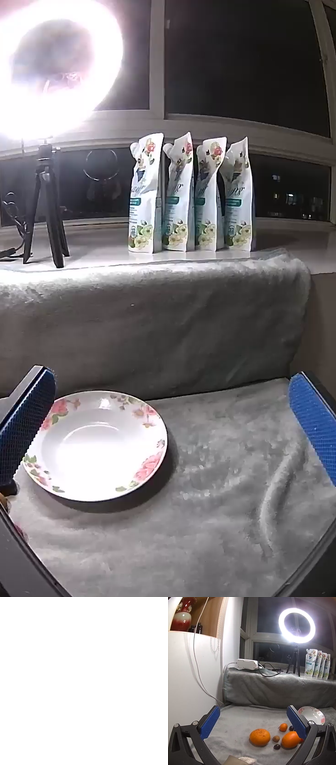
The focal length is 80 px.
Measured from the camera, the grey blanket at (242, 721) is 339mm away.
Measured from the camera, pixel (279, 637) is 956mm away.
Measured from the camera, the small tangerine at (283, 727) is 271mm away.
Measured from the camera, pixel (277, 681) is 381mm away.
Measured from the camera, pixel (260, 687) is 405mm away.
